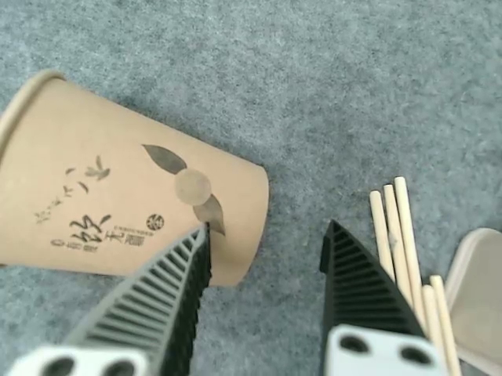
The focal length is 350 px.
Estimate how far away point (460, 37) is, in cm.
23.3
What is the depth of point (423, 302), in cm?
18.0
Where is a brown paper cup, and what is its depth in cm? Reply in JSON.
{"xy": [103, 184], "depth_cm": 12.1}
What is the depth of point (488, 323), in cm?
17.5
